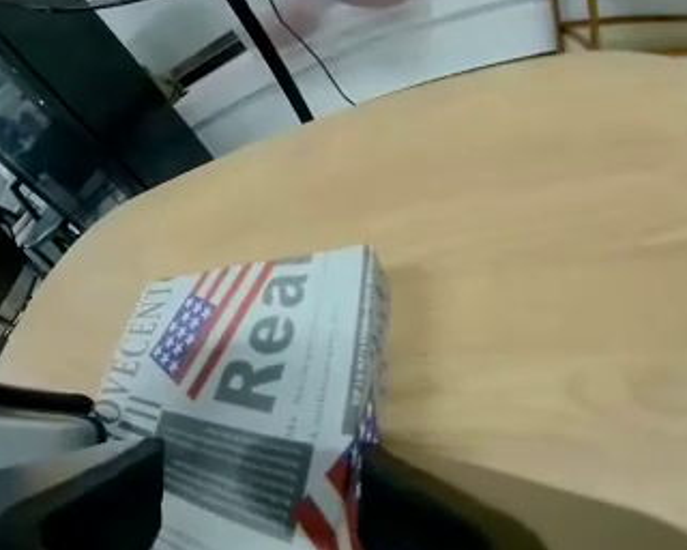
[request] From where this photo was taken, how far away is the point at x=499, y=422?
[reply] Depth: 0.116 metres.
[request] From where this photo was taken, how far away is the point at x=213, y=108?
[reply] Depth: 1.024 metres.
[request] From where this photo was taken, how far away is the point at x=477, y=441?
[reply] Depth: 0.114 metres.
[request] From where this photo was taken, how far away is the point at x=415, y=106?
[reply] Depth: 0.262 metres.
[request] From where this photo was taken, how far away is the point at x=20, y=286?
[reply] Depth: 0.688 metres.
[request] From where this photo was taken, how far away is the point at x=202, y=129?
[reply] Depth: 1.087 metres.
